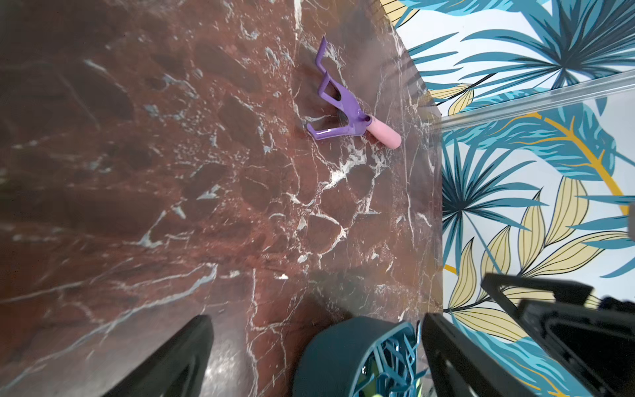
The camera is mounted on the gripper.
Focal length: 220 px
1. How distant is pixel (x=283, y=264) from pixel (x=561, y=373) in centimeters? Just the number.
77.1
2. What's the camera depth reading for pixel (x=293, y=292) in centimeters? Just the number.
20.9
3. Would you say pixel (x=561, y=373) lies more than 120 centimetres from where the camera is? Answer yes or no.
no
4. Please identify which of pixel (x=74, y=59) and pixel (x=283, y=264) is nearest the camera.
pixel (x=74, y=59)
